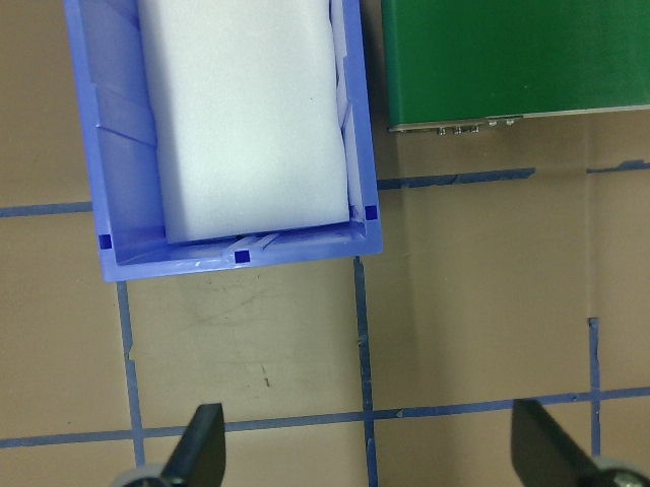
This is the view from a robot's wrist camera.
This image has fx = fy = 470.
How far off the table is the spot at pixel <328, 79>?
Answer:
3.4 centimeters
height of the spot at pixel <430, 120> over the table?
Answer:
7.0 centimeters
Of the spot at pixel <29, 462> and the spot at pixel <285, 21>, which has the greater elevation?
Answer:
The spot at pixel <285, 21>
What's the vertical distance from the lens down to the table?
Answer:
47.0 centimeters
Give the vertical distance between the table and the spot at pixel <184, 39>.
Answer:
3.5 centimeters
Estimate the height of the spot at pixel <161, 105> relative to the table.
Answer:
3.6 centimeters
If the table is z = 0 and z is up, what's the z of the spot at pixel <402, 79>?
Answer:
6.9 centimeters
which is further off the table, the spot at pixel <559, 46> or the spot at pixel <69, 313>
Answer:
The spot at pixel <559, 46>
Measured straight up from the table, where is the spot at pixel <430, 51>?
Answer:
6.9 centimeters
